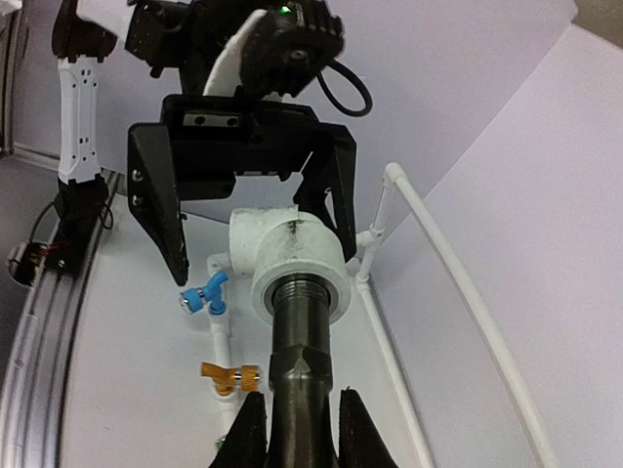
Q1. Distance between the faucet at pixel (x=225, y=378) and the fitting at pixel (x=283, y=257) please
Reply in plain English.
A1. It comes to 36.5 centimeters.

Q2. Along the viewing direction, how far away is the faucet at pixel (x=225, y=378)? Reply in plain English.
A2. Close to 41.3 centimeters.

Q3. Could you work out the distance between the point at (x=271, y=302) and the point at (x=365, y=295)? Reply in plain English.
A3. ~79.7 centimeters

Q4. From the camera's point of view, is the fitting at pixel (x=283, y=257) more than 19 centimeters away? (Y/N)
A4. N

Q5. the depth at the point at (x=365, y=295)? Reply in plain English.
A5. Its depth is about 89.0 centimeters.

